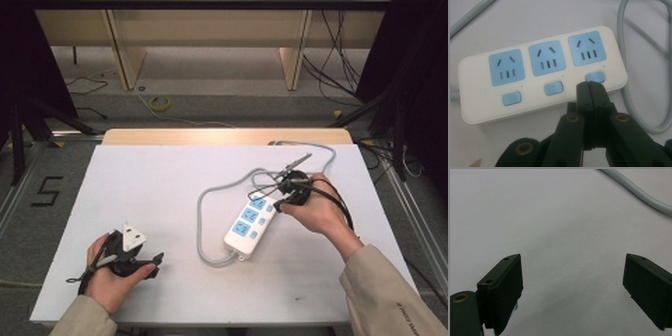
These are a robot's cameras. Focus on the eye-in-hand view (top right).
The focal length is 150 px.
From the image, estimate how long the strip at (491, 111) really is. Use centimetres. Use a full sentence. The longest measurement of the strip at (491, 111) is around 17 centimetres.
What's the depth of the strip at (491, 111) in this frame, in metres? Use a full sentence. The strip at (491, 111) lies at roughly 0.14 metres from the camera.
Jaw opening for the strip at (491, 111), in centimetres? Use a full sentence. The breadth of the strip at (491, 111) is about 7 centimetres.
